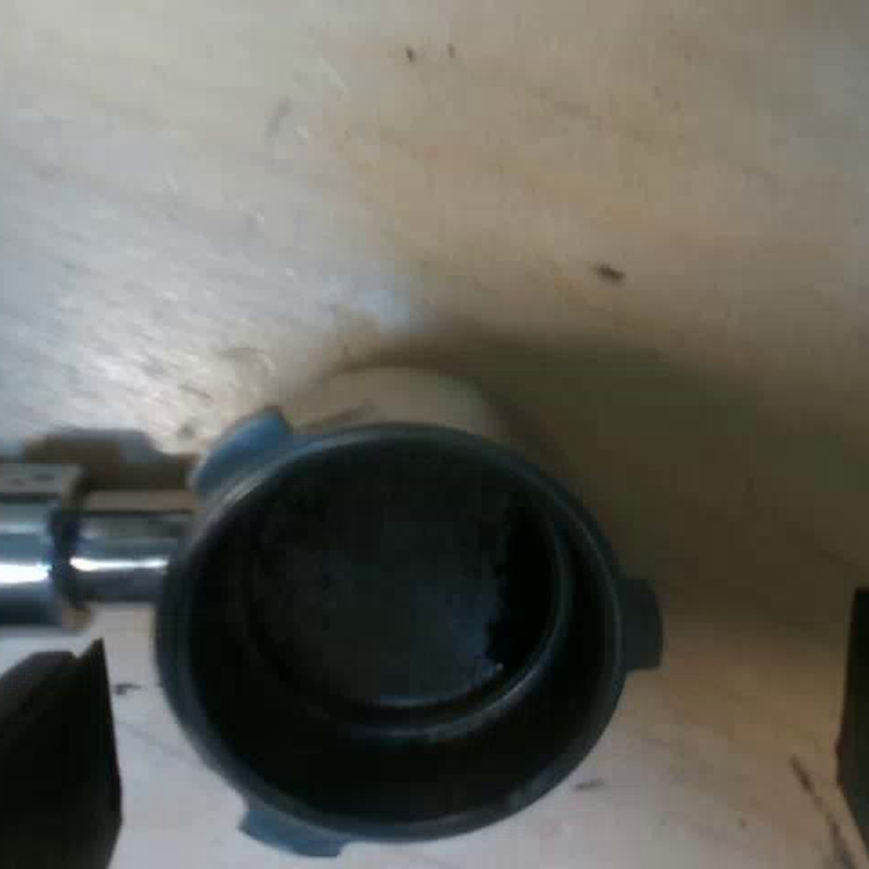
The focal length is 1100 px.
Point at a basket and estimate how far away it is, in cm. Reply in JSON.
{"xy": [393, 625], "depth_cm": 17.6}
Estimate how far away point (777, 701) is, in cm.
17.9
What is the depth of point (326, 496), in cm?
17.2
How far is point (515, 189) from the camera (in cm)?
16.6
